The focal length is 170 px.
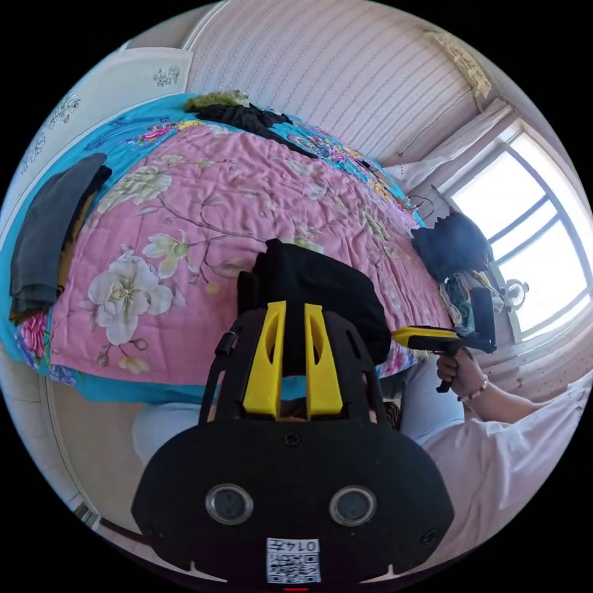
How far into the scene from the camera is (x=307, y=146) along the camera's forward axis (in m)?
0.80

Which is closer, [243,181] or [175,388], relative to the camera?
[175,388]

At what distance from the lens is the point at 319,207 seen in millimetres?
518

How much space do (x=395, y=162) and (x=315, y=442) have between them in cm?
293.4

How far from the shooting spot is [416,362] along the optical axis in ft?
1.79

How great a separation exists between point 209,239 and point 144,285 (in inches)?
5.45

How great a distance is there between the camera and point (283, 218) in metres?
0.39

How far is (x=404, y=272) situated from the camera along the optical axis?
1.988 feet

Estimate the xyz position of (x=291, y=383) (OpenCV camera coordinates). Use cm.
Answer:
(-1.4, 14.5, 29.2)

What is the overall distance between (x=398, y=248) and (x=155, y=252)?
83.1cm

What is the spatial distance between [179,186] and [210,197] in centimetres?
9.8

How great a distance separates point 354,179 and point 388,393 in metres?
1.18

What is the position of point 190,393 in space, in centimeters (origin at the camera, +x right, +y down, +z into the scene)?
(-17.4, 14.6, 22.2)

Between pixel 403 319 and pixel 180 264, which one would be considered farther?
pixel 403 319

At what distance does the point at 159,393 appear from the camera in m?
0.20

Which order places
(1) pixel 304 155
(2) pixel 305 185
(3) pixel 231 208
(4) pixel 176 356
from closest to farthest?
(4) pixel 176 356, (3) pixel 231 208, (2) pixel 305 185, (1) pixel 304 155

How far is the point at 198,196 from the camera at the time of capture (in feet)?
1.01

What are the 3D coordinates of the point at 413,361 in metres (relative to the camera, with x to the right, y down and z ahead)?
(0.410, 0.213, 0.524)

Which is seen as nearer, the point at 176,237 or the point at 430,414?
the point at 176,237

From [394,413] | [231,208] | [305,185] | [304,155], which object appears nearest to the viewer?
[231,208]

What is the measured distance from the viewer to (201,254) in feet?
0.86

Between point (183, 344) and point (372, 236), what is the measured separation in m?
0.69

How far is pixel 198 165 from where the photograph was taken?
349 millimetres
